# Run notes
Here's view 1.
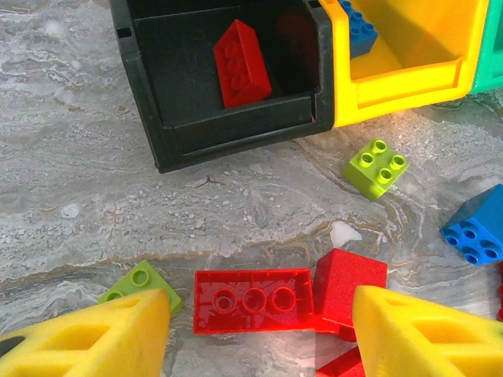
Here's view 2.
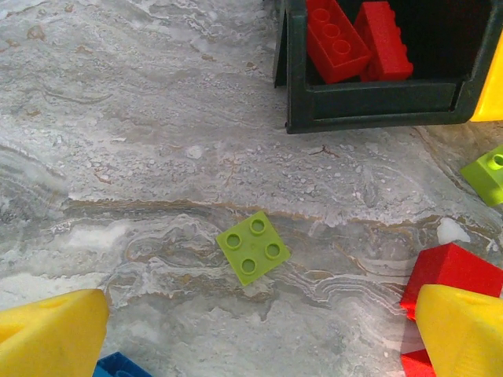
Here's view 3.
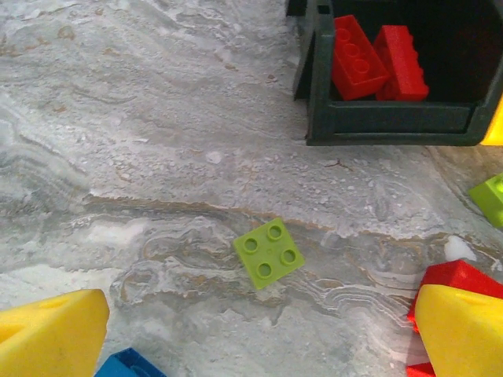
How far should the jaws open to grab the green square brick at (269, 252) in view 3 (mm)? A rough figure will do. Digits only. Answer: 32
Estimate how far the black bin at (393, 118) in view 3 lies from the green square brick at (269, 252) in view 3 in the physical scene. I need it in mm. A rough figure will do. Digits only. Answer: 116
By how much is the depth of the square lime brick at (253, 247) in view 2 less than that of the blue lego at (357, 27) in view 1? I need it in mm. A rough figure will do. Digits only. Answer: 94
